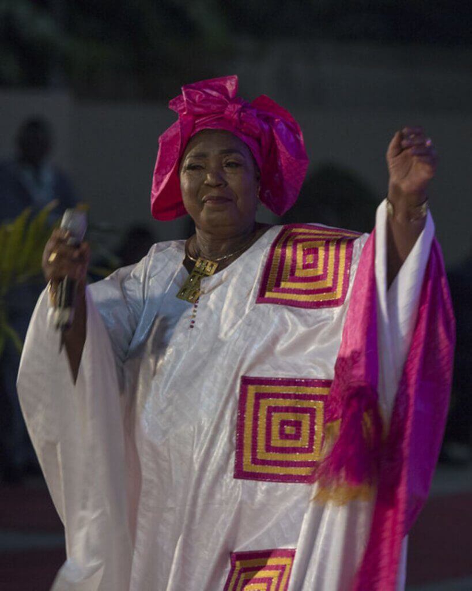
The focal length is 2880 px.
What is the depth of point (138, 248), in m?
18.750
